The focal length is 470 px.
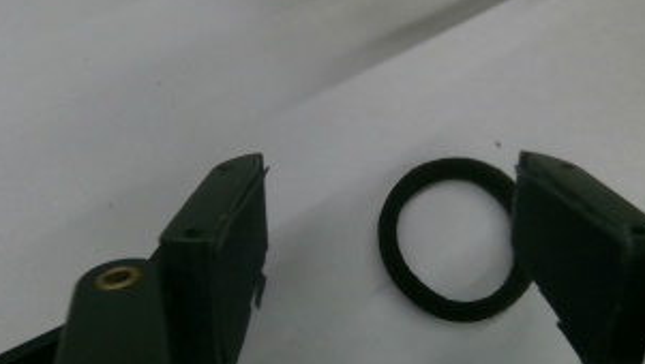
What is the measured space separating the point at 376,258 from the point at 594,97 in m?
0.099

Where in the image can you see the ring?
[391,230]

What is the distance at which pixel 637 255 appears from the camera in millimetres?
65

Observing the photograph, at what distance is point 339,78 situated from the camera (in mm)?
153

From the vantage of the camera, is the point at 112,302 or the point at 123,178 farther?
the point at 123,178

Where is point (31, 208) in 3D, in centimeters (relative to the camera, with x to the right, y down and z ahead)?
(-7.8, 0.7, 12.7)

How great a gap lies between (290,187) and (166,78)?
5.5cm

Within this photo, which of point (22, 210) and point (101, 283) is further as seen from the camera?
point (22, 210)

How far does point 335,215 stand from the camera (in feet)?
0.434

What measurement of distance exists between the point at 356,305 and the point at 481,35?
108 millimetres

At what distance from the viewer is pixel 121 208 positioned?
0.129 m

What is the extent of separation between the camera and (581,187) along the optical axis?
0.262ft

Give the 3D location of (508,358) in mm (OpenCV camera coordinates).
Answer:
(48, 45, 119)

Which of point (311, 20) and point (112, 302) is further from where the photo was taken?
point (311, 20)

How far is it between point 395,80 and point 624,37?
9.5cm

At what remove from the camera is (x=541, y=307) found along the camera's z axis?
0.409 feet

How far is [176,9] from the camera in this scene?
16.1 centimetres

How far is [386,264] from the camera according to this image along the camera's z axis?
124 millimetres
